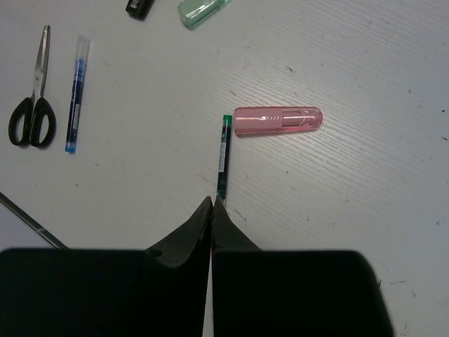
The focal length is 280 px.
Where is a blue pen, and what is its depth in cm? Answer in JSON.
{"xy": [83, 41], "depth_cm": 33.5}
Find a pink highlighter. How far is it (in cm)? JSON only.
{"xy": [267, 119], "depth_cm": 26.6}
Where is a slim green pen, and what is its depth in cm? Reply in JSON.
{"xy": [222, 185], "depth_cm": 27.7}
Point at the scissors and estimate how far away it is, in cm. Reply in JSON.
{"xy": [33, 112], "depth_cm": 34.0}
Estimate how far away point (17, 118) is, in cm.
34.9
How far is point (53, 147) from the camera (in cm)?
33.6
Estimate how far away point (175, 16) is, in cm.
30.9
